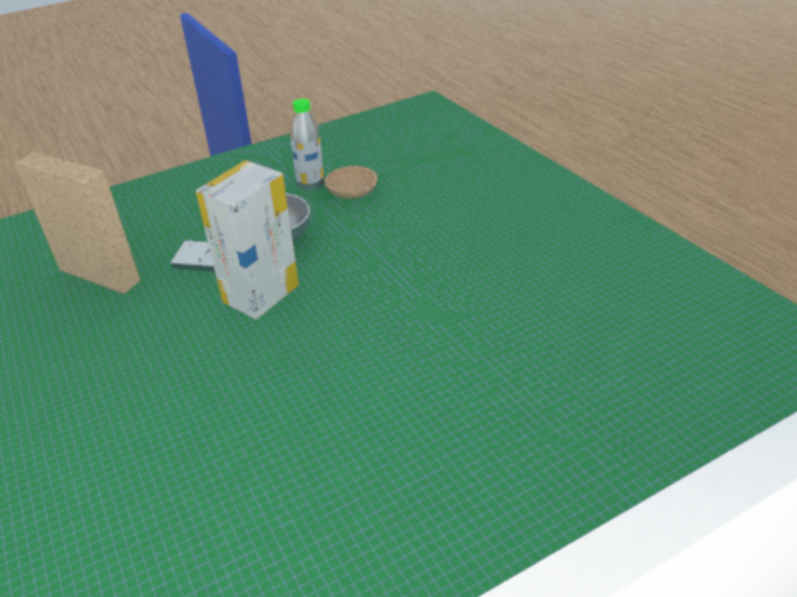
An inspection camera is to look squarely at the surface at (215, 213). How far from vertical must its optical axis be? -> Approx. 90°
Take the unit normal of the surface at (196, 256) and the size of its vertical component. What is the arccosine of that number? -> Approx. 1°
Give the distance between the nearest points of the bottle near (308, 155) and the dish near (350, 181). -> Approx. 1 cm
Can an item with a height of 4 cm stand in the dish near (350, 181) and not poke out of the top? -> No
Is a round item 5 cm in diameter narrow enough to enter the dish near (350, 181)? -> Yes
